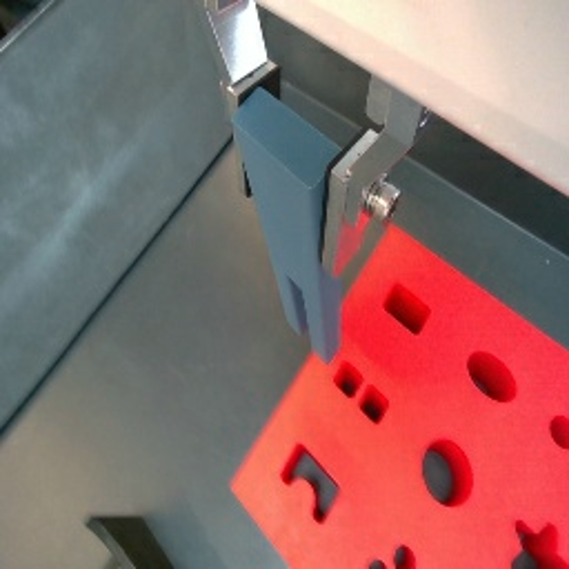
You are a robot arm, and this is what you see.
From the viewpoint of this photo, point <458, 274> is 0.304 m away.
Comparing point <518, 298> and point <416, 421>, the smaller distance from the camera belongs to point <416, 421>.
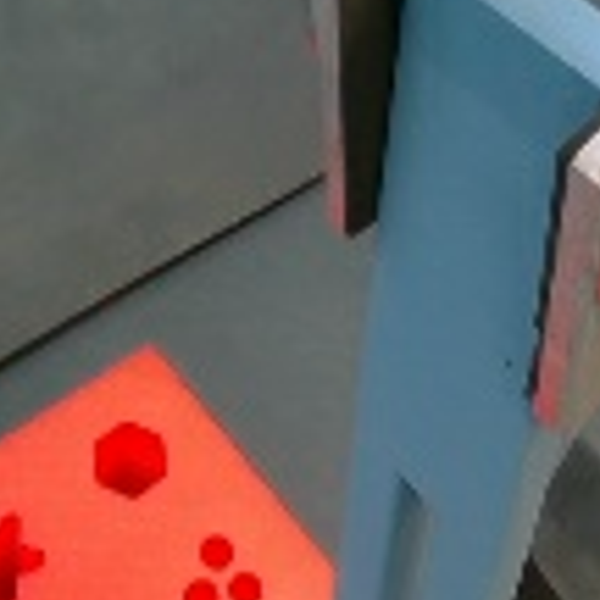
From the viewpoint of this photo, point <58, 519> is 0.403 m away.
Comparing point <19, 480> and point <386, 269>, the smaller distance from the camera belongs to point <386, 269>.
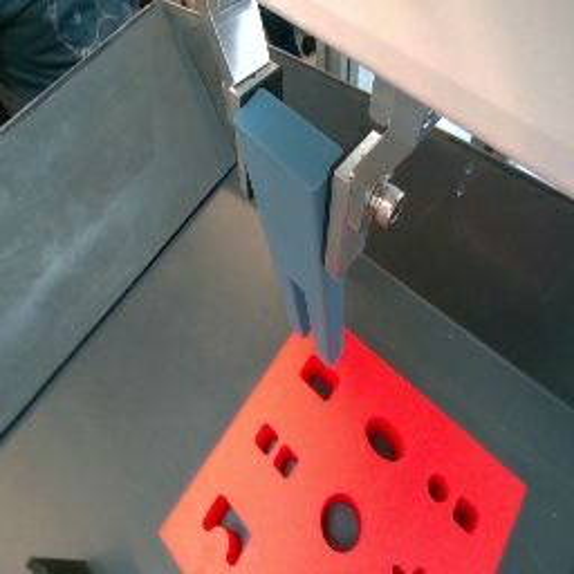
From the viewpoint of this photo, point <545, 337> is 0.341 m away.
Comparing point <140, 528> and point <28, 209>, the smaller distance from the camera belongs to point <140, 528>.
